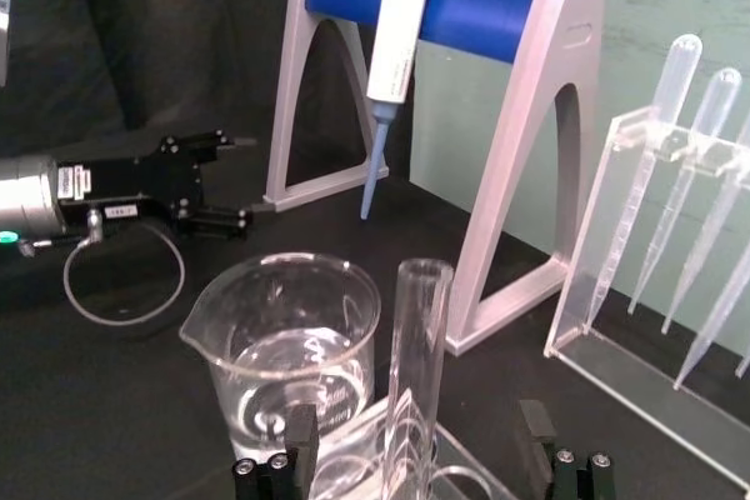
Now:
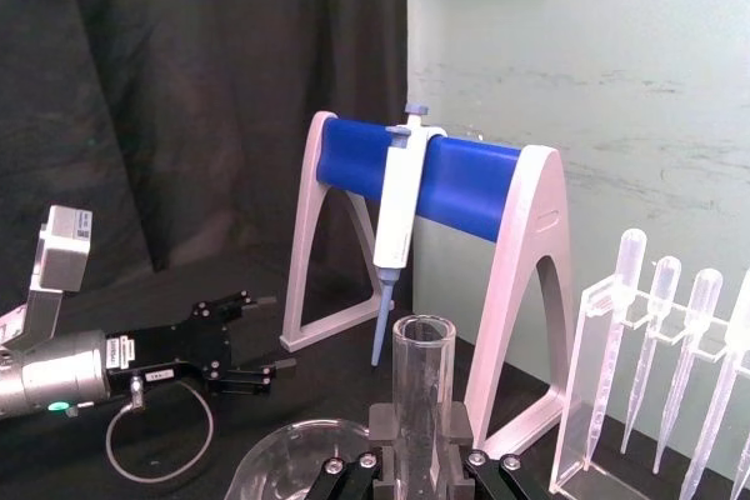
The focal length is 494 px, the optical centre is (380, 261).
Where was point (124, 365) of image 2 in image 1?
[79, 196]
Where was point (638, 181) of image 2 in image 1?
[670, 44]
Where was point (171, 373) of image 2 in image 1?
[135, 210]
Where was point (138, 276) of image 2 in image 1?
[110, 134]
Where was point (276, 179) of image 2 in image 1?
[264, 32]
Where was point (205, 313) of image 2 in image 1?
[174, 149]
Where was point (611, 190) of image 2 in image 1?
[638, 55]
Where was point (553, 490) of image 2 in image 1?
[548, 354]
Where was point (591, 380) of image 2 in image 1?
[606, 233]
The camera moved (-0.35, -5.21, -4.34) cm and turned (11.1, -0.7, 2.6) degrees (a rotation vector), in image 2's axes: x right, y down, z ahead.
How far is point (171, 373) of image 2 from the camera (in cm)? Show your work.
In image 1: (135, 210)
Lens distortion: small
With the camera's turn undone = (135, 210) rotated by (-11.1, 0.7, -2.6) degrees = (142, 317)
Shift in y = 317 - 373 = -56 px
Pixels from centre = 317 - 261 = 56 px
Depth = (focal length * move down - pixels from centre * move ahead) / shift = (494 * (-5.21) - 56 * (-4.34)) / (-56) = (-2573.74 - (-243.04)) / (-56) = -2330.7 / (-56) = 41.6 cm
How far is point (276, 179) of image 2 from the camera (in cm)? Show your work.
In image 1: (264, 32)
Lens distortion: small
With the camera's turn undone = (264, 32) rotated by (-11.1, 0.7, -2.6) degrees = (270, 145)
Shift in y = 145 - 179 = -34 px
Pixels from centre = 145 - 261 = -116 px
Depth = (focal length * move down - pixels from centre * move ahead) / shift = (494 * (-5.21) - (-116) * (-4.34)) / (-34) = (-2573.74 - 503.44) / (-34) = -3077.18 / (-34) = 90.5 cm
